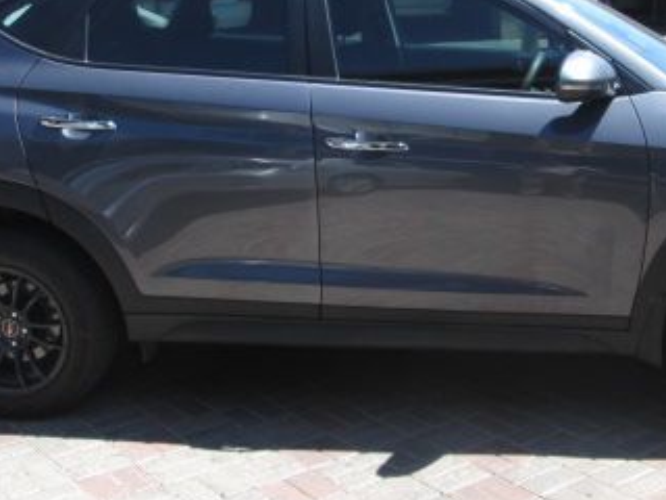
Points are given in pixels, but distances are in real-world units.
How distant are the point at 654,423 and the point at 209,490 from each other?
167 centimetres

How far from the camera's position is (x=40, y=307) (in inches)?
175

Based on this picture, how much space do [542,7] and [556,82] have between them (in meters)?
0.31

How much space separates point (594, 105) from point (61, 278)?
2.03 metres

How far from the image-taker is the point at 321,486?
3885 millimetres

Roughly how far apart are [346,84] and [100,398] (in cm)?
167

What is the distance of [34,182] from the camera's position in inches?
167

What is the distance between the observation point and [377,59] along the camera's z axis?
412 cm

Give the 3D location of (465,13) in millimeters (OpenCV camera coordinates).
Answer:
(471, -842, 4081)

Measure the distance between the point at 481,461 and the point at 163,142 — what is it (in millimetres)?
1589

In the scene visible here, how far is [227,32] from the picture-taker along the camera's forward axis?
4.24 meters

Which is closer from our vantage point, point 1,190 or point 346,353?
point 1,190

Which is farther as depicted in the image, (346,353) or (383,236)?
(346,353)

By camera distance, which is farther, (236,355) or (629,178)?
(236,355)

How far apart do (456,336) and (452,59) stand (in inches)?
39.1

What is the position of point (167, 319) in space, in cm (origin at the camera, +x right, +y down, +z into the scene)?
(-61, 26, 432)

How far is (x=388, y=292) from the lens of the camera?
4129 mm

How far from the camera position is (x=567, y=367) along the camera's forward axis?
488cm

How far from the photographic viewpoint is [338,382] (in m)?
4.78

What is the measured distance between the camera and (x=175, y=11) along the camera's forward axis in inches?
169

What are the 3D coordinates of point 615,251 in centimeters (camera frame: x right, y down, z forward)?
(98, 0, 395)
